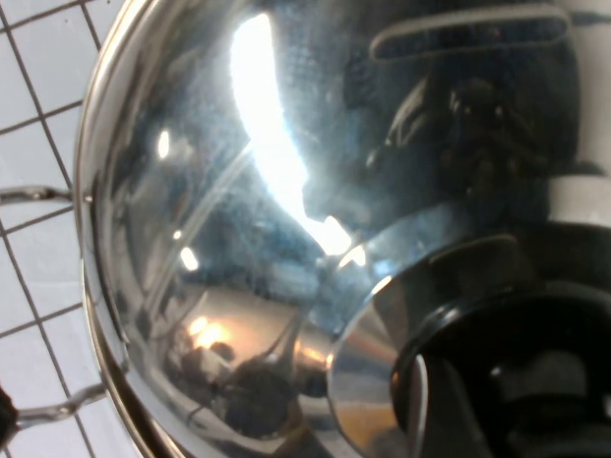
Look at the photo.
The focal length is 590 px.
Q: Hey, which is nearer the camera, pixel column 382, row 83 or pixel column 40, row 53? Tell me briefly.
A: Pixel column 382, row 83, it seems.
Q: Pixel column 458, row 429 or pixel column 400, row 83: which one is nearer the camera? Answer in a sentence.
A: Pixel column 458, row 429 sits closer.
Q: Which is closer: pixel column 516, row 58, pixel column 52, row 179? Answer in a sentence.
A: Pixel column 516, row 58 is closer to the camera.
